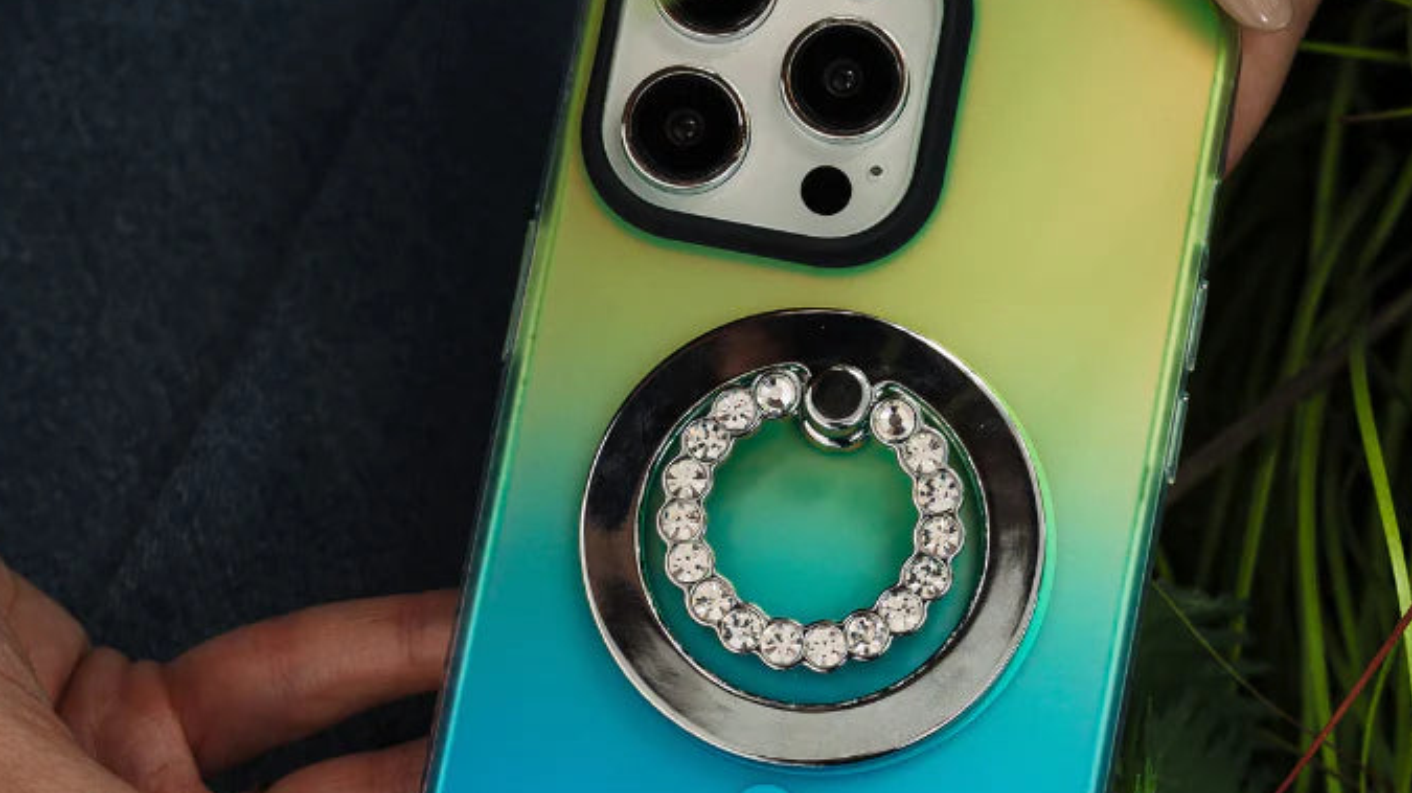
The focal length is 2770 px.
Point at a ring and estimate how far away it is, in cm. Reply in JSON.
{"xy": [829, 417], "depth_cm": 35.0}
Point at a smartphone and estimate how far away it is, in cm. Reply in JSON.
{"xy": [814, 555], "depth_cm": 35.6}
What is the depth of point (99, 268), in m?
0.408
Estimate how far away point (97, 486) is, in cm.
40.5
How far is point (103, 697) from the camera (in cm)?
36.9
